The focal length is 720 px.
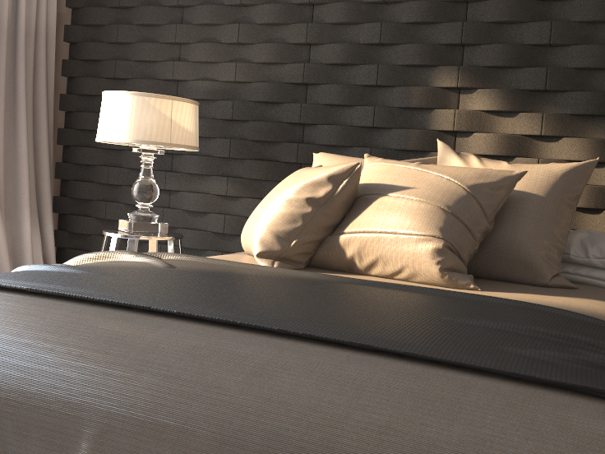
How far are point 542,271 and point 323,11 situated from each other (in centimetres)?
186

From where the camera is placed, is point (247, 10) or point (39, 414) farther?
point (247, 10)

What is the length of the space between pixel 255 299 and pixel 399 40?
2056 mm

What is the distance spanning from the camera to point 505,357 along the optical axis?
1.35 metres

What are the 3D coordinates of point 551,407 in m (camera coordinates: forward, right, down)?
(1.19, 0.42, 0.30)

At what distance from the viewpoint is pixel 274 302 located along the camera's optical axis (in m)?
1.69

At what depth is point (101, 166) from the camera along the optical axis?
4248 millimetres

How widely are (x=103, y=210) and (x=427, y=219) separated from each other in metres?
2.48

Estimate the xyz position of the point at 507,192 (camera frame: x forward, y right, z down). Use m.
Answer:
(2.39, 0.69, -0.12)

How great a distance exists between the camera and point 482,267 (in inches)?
97.2

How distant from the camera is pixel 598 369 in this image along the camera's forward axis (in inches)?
52.3

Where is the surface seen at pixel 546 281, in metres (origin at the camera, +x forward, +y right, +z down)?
(2.37, 0.82, 0.18)

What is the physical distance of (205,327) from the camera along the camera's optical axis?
1.55 meters

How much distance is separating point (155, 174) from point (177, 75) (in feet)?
1.82

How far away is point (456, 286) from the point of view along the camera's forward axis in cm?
219

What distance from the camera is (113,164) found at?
4.25 meters

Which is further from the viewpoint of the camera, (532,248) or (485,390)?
(532,248)

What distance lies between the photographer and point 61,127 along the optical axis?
177 inches

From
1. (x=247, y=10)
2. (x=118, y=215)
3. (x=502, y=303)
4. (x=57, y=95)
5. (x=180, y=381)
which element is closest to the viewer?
(x=180, y=381)

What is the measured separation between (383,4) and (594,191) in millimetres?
1341

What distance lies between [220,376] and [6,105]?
10.9 feet

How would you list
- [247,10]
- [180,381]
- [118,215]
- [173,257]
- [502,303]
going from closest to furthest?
[180,381], [502,303], [173,257], [247,10], [118,215]
